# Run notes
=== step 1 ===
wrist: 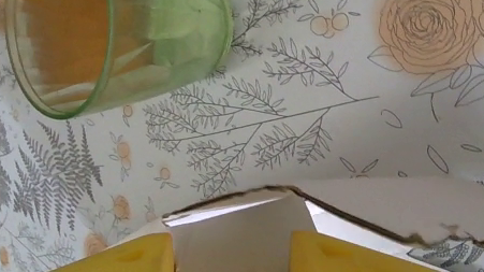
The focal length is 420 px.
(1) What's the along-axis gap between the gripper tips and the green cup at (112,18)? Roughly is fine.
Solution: ~81 millimetres
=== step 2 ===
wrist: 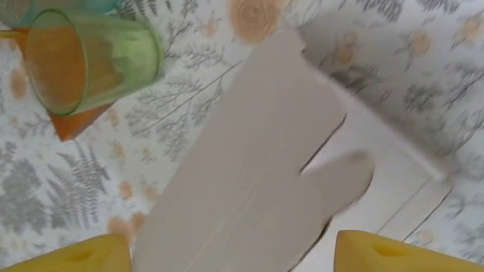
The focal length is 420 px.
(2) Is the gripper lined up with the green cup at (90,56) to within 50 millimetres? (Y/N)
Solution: N
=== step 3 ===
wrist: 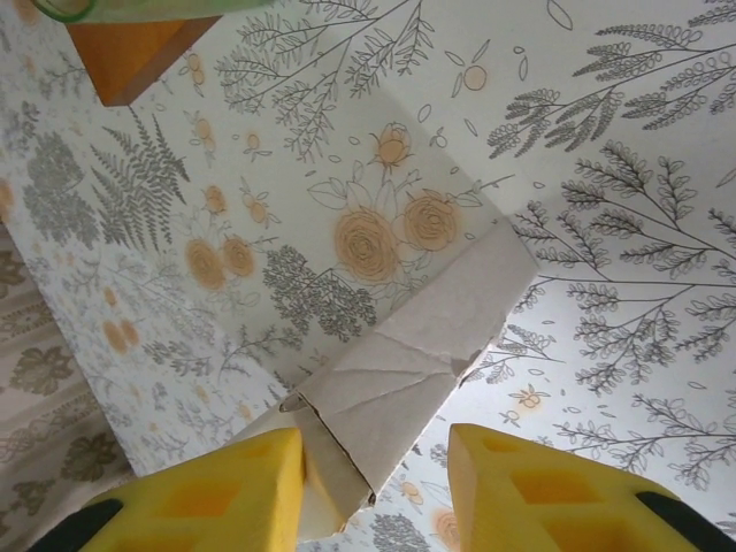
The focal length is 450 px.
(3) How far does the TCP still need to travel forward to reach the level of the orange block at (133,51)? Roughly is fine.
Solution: ~217 millimetres
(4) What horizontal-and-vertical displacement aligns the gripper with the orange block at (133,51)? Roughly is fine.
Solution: 136 millimetres to the left; 81 millimetres up
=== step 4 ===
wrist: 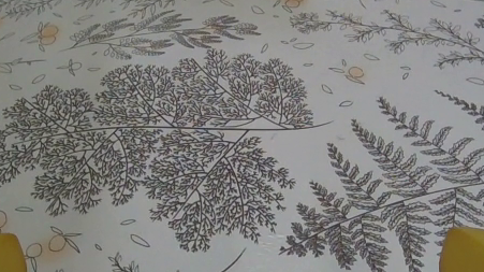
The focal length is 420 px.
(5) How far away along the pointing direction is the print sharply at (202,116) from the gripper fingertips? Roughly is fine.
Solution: ~110 millimetres
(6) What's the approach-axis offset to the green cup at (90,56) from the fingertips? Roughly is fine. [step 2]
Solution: ~218 millimetres
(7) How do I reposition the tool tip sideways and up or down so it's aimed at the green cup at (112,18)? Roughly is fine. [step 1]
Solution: 43 millimetres to the left; 32 millimetres up
